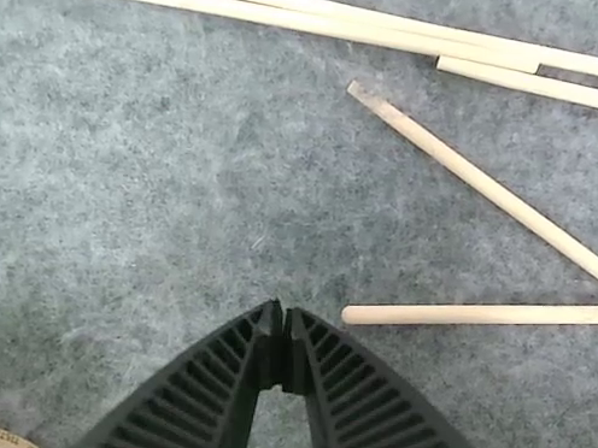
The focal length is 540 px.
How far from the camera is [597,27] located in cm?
18.8

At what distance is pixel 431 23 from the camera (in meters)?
0.19

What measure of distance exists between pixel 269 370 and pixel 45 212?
0.10 meters

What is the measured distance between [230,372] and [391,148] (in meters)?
0.10

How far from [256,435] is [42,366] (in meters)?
0.07

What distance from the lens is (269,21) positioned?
0.606ft

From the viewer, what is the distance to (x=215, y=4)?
0.607 ft

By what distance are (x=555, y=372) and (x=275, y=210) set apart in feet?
0.33

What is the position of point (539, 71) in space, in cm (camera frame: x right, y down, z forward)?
(8.2, -5.2, 18.3)

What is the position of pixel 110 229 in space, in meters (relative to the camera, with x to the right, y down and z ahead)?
(-0.059, 0.002, 0.173)

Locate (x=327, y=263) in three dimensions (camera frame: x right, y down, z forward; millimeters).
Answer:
(9, 12, 171)

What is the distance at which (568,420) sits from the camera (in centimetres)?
16.4

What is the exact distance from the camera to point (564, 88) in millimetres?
181

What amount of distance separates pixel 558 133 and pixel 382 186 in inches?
2.48

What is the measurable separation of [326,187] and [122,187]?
6.5 centimetres

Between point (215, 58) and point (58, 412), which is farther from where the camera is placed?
point (215, 58)

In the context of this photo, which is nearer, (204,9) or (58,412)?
(58,412)

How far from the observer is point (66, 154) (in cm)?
17.7

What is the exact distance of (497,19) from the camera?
187 mm

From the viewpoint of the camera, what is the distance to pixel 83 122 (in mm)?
179
